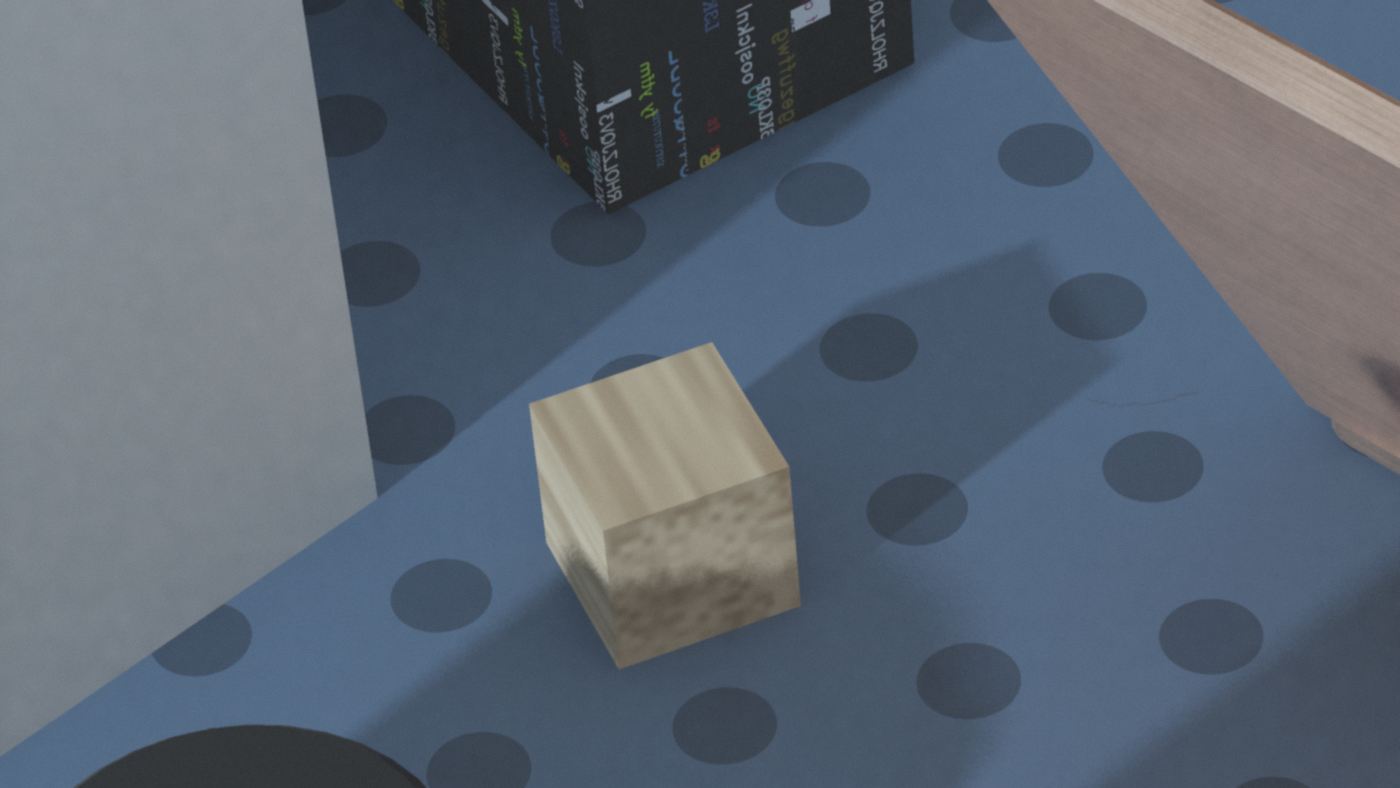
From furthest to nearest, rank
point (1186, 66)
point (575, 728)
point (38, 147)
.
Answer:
1. point (575, 728)
2. point (38, 147)
3. point (1186, 66)

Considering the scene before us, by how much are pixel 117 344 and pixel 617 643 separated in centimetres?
9.7

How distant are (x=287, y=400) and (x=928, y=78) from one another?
15.7 cm

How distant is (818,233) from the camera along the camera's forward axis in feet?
3.430

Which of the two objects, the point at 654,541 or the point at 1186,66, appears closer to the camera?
the point at 1186,66

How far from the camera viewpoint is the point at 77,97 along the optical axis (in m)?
0.904

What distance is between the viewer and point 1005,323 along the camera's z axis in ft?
3.366

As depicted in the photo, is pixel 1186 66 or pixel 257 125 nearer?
pixel 1186 66

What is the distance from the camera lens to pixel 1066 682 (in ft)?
3.165

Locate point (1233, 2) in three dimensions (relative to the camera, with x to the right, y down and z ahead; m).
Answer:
(0.097, -0.071, 1.082)

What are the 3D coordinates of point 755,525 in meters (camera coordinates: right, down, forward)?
(0.009, 0.021, 0.964)

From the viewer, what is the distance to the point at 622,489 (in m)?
0.957

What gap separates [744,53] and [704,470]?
11.5 centimetres

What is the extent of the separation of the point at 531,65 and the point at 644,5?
0.034m

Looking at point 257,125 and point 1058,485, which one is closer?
point 257,125

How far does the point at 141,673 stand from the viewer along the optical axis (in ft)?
3.217

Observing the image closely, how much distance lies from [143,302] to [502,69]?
144 mm

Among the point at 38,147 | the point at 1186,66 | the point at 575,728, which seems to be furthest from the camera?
the point at 575,728

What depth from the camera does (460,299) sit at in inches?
40.94

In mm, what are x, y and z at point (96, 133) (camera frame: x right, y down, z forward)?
(-92, -40, 911)

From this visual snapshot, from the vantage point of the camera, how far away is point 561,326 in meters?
1.033

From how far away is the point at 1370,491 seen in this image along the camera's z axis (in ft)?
3.251

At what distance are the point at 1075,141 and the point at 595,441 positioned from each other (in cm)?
13.5
